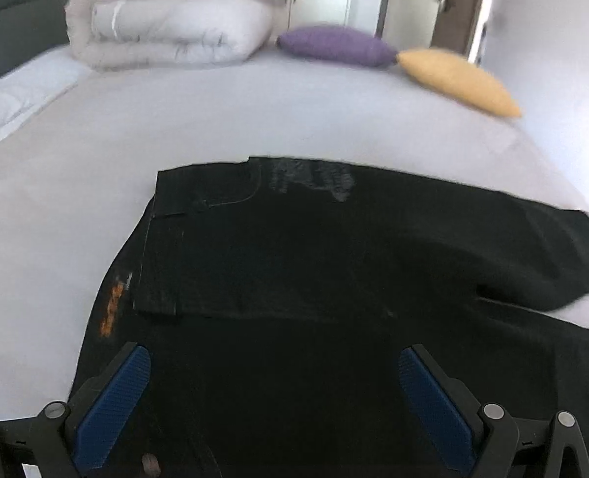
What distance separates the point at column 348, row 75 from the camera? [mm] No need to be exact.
Approximately 800 mm.

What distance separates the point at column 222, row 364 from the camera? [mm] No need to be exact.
Approximately 191 mm.

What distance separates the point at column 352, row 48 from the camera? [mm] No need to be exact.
Approximately 870 mm.

